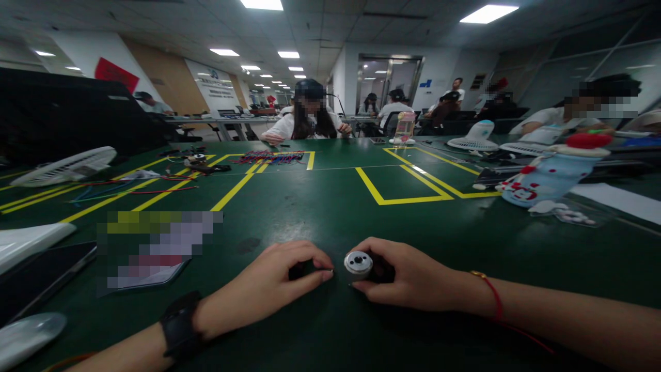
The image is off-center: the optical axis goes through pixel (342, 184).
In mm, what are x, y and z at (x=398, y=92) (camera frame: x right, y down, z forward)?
(815, -1776, 2311)

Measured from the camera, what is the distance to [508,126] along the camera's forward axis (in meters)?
1.660

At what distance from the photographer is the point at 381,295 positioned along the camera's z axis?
0.541 ft

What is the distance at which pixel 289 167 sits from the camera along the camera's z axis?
0.606 m

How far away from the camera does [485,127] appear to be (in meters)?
0.772

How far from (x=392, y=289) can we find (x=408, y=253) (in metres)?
0.051

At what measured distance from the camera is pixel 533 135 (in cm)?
70.1

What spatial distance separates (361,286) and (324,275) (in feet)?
0.155

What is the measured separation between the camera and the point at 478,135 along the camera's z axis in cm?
78.9

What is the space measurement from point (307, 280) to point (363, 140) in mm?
1001

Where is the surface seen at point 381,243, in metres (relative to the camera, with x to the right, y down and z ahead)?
(0.047, 0.094, 0.194)

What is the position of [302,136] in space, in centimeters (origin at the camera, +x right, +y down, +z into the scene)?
(-28.2, -45.3, 112.7)

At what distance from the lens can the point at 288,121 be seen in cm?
112.6

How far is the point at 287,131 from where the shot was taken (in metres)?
1.138

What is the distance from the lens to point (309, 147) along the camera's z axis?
1159 millimetres
